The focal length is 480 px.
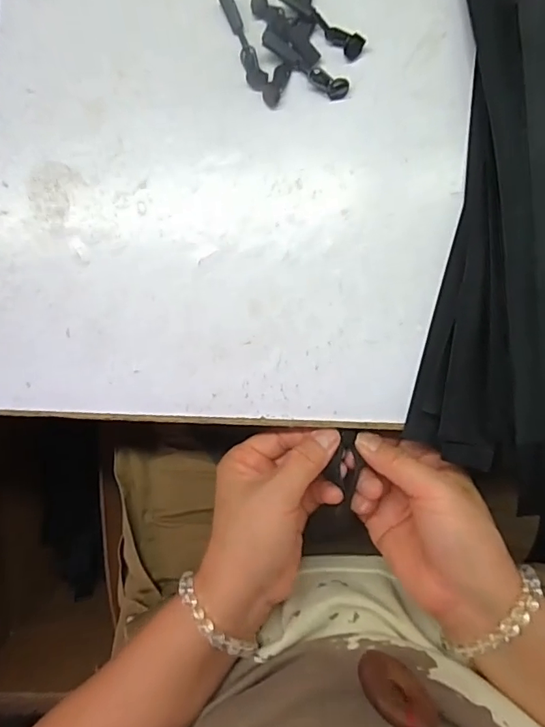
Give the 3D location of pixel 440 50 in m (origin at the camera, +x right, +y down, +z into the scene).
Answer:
(0.103, -0.195, 0.300)

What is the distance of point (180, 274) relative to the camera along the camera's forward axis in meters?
0.313

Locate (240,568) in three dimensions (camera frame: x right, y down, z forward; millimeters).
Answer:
(-20, 119, 291)

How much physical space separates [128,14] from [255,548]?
350 mm

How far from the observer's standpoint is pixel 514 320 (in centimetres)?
29.8

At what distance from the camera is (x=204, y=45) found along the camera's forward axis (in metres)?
0.298

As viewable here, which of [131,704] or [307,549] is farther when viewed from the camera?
[307,549]

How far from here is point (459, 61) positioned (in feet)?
0.981

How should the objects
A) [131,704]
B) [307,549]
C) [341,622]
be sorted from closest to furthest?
[131,704]
[341,622]
[307,549]

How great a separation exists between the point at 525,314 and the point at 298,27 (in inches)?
8.73

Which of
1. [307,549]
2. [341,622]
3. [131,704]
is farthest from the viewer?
[307,549]

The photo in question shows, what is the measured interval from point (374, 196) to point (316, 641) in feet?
0.910

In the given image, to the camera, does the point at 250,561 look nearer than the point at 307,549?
Yes

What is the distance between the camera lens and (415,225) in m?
0.308

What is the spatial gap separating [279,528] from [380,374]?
113 millimetres

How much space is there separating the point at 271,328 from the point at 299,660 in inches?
7.91

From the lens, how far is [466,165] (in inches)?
11.88

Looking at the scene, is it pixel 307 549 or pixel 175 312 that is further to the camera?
pixel 307 549

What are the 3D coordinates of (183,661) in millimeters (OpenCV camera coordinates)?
(-53, 172, 292)

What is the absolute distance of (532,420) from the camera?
0.306 meters

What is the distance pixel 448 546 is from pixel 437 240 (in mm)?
180

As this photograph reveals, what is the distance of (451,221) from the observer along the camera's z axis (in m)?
0.306

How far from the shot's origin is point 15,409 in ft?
1.045
